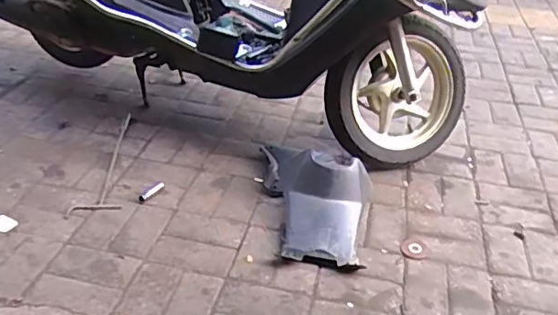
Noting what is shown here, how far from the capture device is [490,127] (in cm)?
204.3

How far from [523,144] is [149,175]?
4.195 ft

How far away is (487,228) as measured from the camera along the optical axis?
4.991 ft

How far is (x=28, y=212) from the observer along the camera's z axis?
57.35 inches

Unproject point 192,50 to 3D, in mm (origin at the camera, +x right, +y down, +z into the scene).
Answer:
(-260, -319, 1673)

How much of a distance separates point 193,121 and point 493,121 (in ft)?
3.643

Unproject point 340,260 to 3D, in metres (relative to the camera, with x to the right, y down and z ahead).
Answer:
(0.148, 0.245, 1.331)

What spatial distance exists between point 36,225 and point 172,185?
36.4 centimetres

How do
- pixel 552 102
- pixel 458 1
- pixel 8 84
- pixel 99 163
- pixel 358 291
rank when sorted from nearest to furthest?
1. pixel 358 291
2. pixel 458 1
3. pixel 99 163
4. pixel 8 84
5. pixel 552 102

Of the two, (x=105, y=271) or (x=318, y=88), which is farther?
(x=318, y=88)

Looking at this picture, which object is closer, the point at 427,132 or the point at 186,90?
the point at 427,132

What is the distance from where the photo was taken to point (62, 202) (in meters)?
1.499

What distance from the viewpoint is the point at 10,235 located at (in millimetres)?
1371

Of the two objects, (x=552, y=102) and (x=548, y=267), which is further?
(x=552, y=102)

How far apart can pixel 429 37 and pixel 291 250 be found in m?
0.797

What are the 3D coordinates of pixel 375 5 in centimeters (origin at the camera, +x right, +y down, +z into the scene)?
(23.8, -37.4, 137.3)

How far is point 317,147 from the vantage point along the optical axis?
181.4 centimetres

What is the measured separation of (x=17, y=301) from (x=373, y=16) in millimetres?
1047

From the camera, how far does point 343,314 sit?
121.5 centimetres

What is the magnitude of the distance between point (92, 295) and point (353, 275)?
592mm

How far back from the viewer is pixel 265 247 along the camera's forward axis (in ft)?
4.527

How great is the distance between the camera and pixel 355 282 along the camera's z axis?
1294 millimetres

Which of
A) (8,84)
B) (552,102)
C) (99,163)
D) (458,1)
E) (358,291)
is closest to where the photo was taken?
(358,291)
